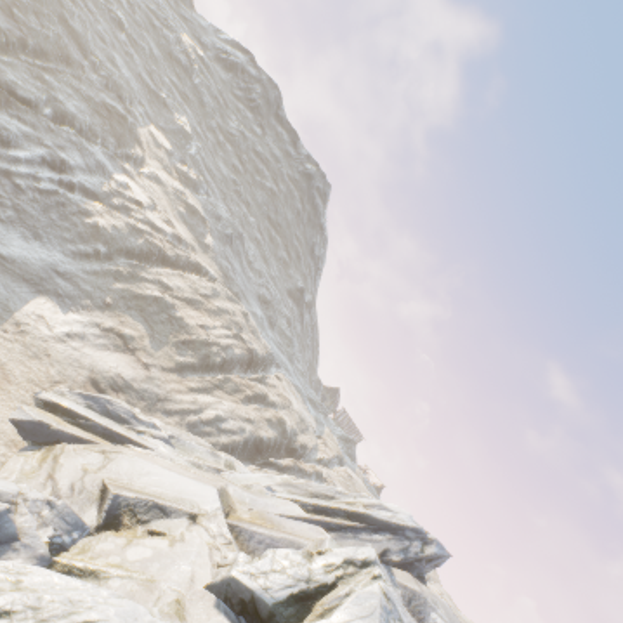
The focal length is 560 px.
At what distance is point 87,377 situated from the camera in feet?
81.8

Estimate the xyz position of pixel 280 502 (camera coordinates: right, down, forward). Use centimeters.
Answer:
(-133, 753, 2145)

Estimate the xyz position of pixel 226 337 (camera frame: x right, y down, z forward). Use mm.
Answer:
(-6546, 2022, 40876)

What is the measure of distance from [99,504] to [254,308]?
45.8 m

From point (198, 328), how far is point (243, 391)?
5.43m

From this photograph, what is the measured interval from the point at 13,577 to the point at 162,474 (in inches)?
367

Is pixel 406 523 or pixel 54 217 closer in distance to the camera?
pixel 406 523

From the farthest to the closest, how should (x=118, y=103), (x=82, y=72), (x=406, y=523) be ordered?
(x=118, y=103) > (x=82, y=72) > (x=406, y=523)

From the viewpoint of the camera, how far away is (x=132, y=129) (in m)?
49.0

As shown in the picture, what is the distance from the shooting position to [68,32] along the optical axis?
1769 inches

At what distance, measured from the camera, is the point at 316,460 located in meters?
44.7

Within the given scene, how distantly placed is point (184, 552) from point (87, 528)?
9.29 ft

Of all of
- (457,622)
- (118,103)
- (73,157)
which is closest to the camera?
(457,622)

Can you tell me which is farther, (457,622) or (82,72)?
(82,72)

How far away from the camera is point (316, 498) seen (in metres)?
23.2

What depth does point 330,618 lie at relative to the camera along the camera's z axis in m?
13.5

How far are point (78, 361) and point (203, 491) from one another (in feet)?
33.7

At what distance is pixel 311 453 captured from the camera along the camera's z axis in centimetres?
4602

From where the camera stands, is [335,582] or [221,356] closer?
[335,582]

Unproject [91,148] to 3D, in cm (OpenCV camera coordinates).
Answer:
(-1589, -1159, 3851)

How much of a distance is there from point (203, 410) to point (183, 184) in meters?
34.3

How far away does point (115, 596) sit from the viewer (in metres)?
11.1

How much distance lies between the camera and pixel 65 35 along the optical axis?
145 feet
